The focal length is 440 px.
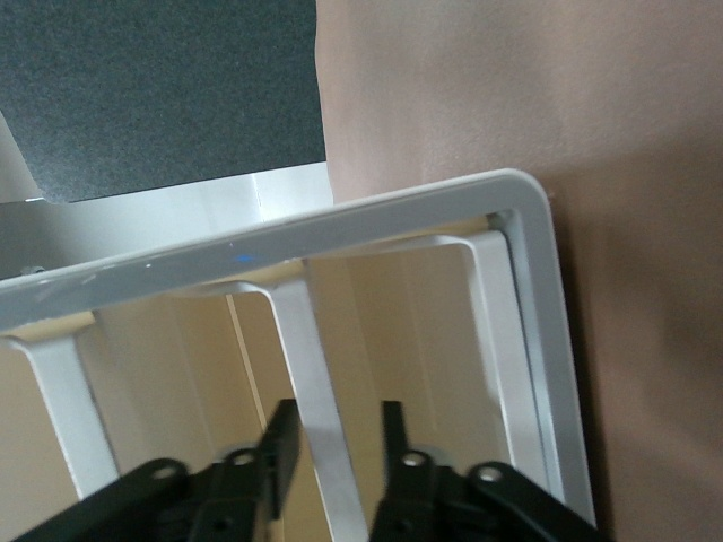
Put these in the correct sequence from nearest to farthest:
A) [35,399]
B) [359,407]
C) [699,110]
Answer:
1. [699,110]
2. [35,399]
3. [359,407]

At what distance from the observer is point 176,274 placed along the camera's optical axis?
0.389 ft

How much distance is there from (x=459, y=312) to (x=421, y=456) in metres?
0.071

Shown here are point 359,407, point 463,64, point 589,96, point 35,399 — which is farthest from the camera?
point 359,407

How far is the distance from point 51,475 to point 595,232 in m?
0.223

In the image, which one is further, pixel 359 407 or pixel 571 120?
pixel 359 407

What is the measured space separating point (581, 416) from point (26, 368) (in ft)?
0.659

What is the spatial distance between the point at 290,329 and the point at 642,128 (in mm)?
111

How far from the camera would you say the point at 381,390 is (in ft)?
0.801

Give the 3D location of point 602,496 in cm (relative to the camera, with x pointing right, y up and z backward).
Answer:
(8.8, -8.2, -16.1)

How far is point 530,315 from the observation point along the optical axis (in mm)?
147

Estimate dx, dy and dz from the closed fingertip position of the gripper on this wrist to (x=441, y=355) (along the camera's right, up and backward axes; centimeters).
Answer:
(4.6, 2.5, -4.0)

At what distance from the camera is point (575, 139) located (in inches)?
5.40

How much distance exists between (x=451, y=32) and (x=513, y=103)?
0.193 ft

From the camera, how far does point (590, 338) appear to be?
150 millimetres

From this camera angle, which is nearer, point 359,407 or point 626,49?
point 626,49

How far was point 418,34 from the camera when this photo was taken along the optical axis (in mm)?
232

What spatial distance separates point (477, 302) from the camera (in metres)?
0.155

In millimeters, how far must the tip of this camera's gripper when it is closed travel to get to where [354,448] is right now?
22

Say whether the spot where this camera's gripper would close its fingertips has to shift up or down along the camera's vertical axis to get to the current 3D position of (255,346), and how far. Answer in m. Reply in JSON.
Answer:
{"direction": "up", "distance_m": 0.030}

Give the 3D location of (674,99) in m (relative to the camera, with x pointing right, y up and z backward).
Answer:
(0.074, 0.042, -0.103)

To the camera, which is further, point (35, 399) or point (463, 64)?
point (463, 64)

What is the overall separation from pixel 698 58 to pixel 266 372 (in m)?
0.193

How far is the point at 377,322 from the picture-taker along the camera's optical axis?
0.784 ft

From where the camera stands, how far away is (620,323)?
13.5 centimetres

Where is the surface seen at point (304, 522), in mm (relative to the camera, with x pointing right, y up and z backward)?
(-25, -104, -183)

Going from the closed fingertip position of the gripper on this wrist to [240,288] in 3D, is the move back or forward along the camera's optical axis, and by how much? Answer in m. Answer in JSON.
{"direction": "back", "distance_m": 0.036}
